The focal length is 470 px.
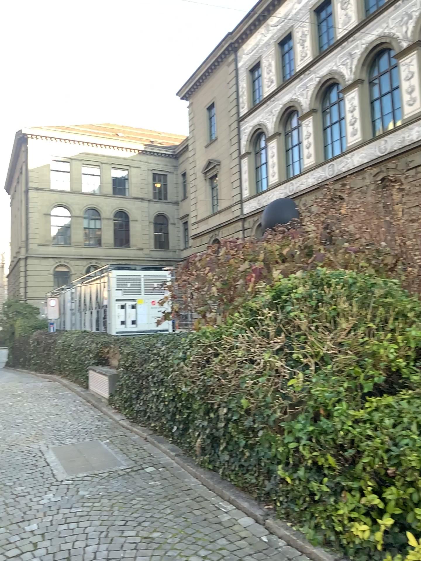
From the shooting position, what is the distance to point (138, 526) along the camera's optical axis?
3.64 m

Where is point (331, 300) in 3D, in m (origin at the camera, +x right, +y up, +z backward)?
(1.04, -0.22, -4.00)

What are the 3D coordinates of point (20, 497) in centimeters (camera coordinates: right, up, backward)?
(-174, -205, -428)

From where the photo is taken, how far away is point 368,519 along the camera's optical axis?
113 inches

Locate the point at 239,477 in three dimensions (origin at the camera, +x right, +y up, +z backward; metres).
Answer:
(0.26, -1.82, -4.17)

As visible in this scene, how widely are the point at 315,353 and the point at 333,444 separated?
0.81 m

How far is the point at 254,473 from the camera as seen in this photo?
13.0ft

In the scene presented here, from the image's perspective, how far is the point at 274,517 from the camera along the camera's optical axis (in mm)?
3600

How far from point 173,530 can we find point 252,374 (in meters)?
1.40

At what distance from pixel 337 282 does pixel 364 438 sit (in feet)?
4.88

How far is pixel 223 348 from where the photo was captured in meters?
4.73

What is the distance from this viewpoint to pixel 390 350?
3.36m

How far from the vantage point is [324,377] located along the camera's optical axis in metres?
3.54

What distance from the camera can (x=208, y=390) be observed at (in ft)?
16.3

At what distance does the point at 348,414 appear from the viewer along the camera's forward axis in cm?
321
